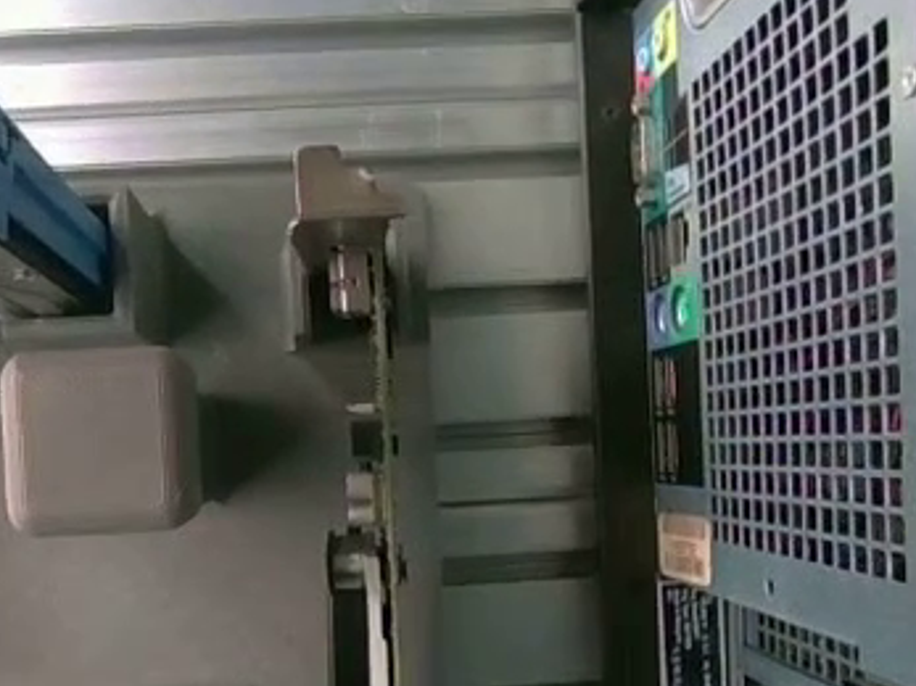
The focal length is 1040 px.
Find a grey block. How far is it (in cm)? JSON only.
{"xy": [98, 423], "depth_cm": 16.1}
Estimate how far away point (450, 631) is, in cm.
31.1
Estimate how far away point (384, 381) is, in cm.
22.5
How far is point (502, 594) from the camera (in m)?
0.311
